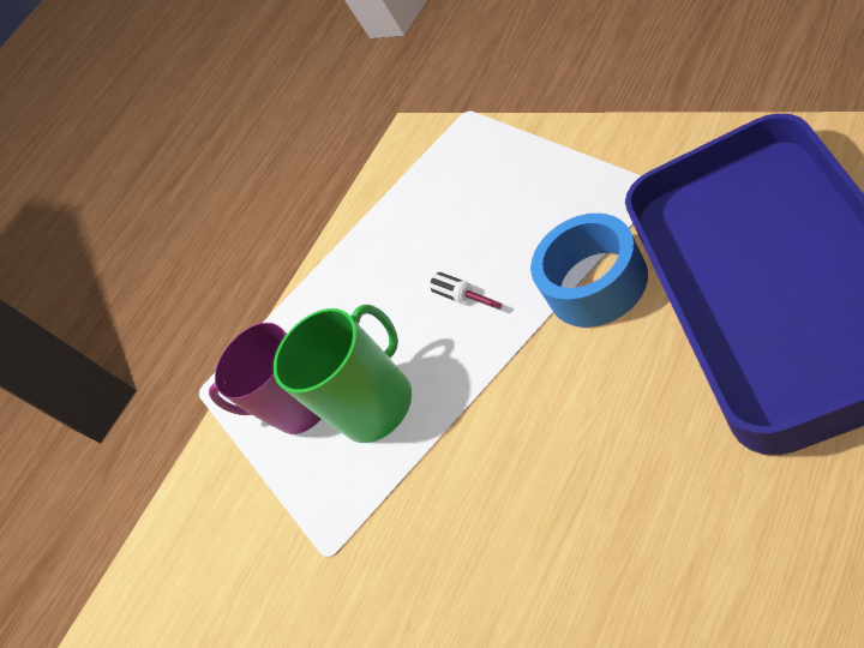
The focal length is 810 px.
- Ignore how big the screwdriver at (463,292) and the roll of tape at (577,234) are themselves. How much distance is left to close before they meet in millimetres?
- 46 mm.
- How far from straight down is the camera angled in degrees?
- 46°.
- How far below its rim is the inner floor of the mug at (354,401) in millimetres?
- 109 mm.
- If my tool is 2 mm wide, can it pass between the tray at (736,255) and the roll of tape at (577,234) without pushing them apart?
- Yes.
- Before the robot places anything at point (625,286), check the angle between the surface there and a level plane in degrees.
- 90°.
